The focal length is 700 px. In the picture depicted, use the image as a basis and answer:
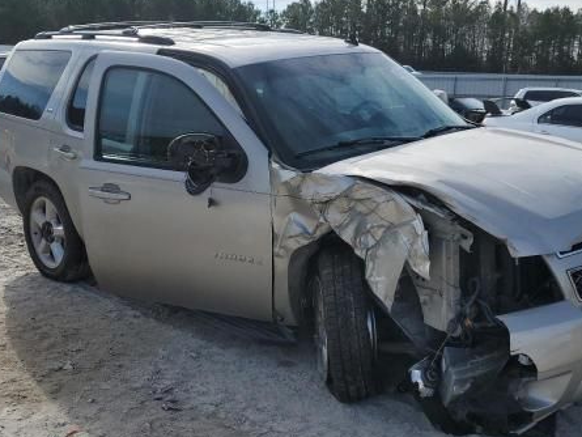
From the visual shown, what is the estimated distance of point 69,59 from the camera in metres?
5.39

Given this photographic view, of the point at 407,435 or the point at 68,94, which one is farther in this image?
the point at 68,94

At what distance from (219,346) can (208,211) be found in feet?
3.47

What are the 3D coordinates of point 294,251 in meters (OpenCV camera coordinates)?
(0.02, 0.18, 3.73)

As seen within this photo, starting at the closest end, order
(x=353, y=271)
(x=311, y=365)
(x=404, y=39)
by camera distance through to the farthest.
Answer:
(x=353, y=271)
(x=311, y=365)
(x=404, y=39)

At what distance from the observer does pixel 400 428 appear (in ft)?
11.6

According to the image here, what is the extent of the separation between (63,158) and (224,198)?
179 centimetres

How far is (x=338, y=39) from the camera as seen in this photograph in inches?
212

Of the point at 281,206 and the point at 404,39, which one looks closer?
the point at 281,206

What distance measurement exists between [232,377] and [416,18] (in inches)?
2887

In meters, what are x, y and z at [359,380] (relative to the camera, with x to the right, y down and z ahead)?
(0.36, 0.85, 3.62)

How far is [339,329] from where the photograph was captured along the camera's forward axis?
138 inches

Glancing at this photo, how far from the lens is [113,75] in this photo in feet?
15.8

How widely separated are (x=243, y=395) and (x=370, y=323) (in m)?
0.93

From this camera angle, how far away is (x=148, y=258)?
450 cm

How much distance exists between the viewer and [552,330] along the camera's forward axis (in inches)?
115

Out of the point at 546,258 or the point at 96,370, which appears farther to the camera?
the point at 96,370

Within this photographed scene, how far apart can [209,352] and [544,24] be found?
69727 millimetres

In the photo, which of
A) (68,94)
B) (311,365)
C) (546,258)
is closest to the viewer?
(546,258)

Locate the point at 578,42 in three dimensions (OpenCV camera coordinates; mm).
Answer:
(28239, -17266, 67757)

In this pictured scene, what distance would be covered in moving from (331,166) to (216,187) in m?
0.72

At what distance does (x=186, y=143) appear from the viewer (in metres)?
3.87

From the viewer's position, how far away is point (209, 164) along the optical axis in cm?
389
